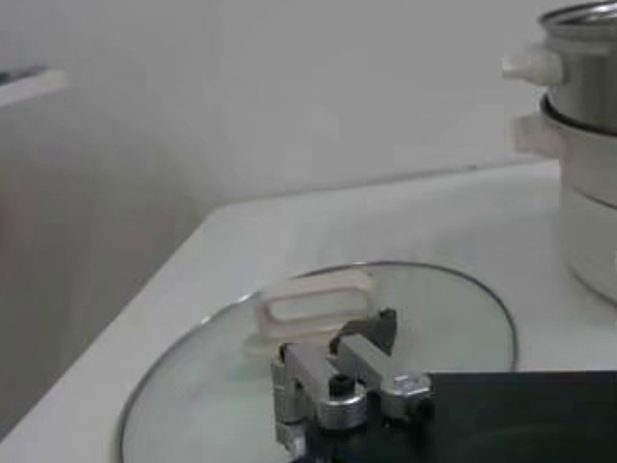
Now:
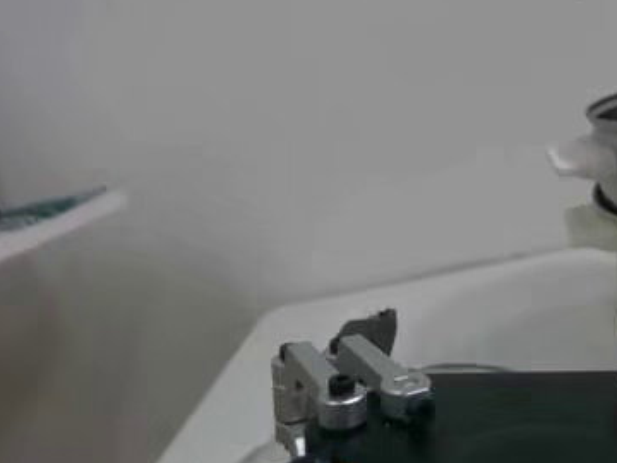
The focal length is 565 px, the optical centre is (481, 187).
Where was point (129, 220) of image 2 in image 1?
[69, 105]
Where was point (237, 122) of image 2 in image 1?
[186, 10]
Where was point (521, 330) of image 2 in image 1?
[465, 235]
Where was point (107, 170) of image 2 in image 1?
[44, 50]
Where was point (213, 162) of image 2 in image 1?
[160, 50]
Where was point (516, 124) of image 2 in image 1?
[477, 36]
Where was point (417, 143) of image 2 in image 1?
[375, 47]
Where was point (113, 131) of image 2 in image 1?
[51, 7]
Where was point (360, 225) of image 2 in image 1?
[313, 127]
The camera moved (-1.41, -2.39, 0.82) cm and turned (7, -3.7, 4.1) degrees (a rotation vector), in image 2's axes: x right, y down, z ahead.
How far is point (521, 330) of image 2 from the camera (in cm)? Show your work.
Same point in image 1: (465, 235)
Lens distortion: small
With the camera's turn undone = (465, 235) rotated by (-7, 3.7, -4.1) degrees = (508, 305)
Parallax in y = 305 - 330 = -25 px
Pixels from centre = 305 - 187 = 118 px
Depth = (focal length × move down - pixels from centre × move ahead) / parallax = (565 × (-2.39) - 118 × 0.82) / (-25) = (-1350.35 - 96.76) / (-25) = -1447.11 / (-25) = 57.9 cm
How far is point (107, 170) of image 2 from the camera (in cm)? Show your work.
Same point in image 1: (44, 50)
Lens distortion: too large to triangulate
Estimated depth ≈ 72.9 cm
